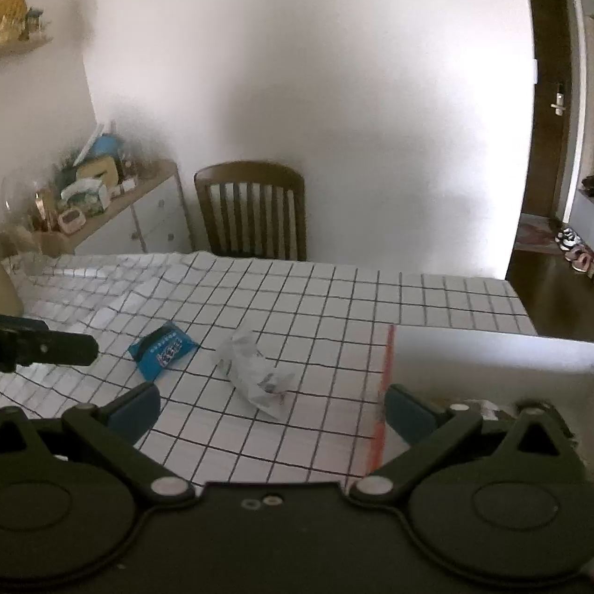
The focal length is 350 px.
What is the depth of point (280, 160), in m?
1.165
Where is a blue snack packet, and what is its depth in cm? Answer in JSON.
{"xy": [162, 349], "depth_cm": 46.2}
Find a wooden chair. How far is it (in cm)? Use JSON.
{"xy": [253, 208], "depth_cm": 127.0}
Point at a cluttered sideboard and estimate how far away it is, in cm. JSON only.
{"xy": [113, 206], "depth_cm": 102.1}
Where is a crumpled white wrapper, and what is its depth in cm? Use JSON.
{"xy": [255, 373], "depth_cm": 41.1}
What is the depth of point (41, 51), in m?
0.805
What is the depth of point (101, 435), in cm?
7.2
